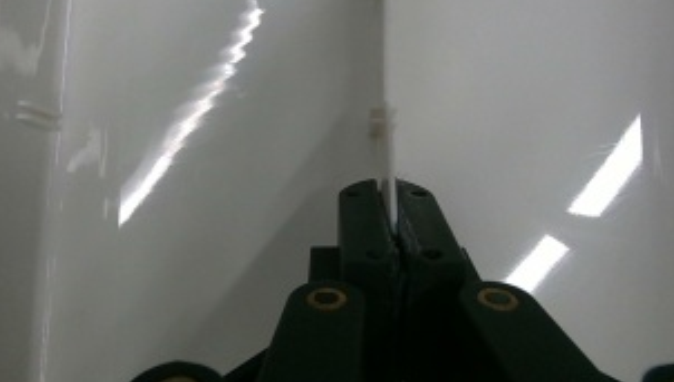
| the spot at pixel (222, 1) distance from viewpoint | 186 millimeters |
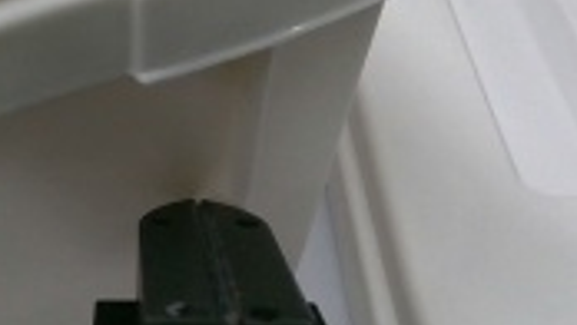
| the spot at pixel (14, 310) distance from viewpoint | 104 millimeters |
